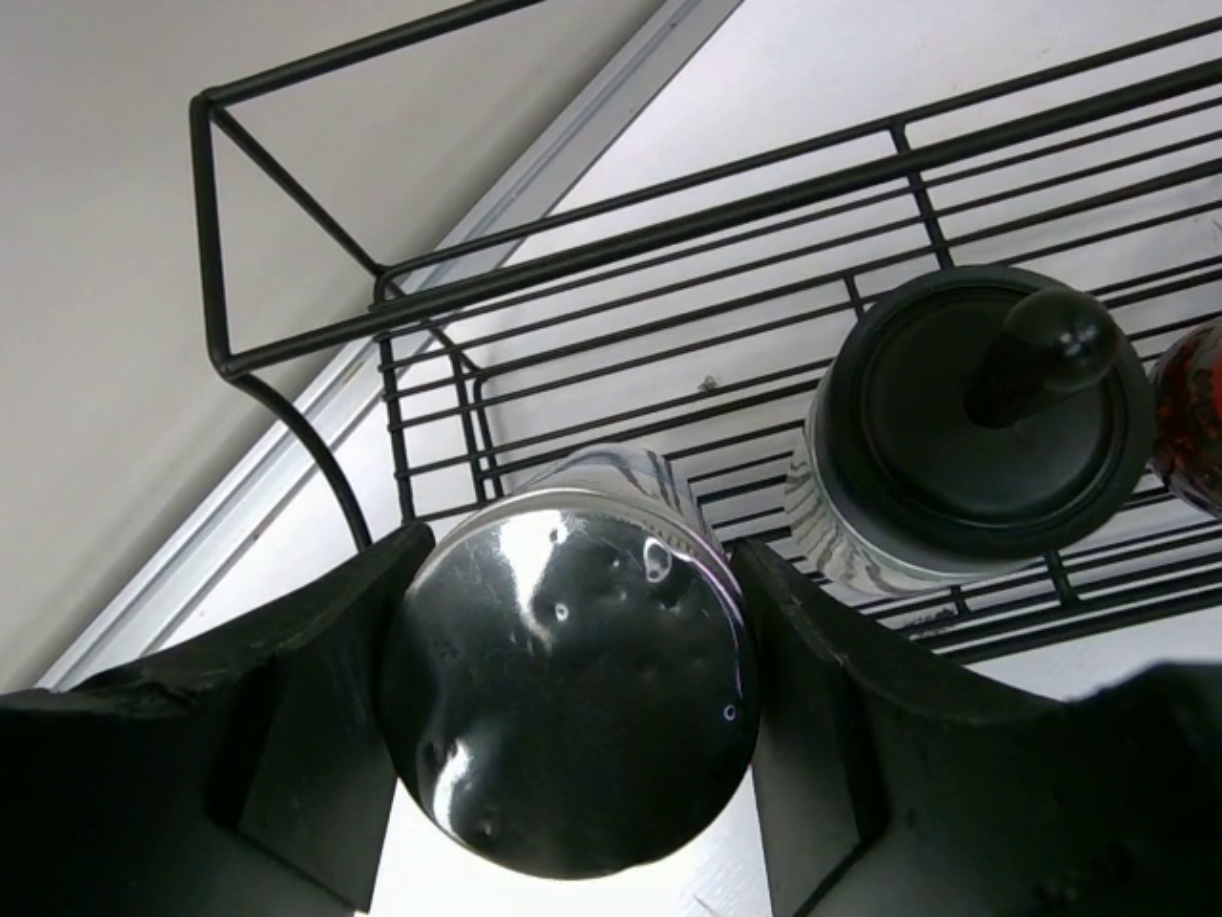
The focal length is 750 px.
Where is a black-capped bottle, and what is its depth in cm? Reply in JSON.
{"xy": [974, 421], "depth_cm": 14.5}
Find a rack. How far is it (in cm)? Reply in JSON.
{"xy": [214, 230], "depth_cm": 18.9}
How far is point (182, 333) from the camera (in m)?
0.37
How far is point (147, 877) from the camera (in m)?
0.07
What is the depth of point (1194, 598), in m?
0.22
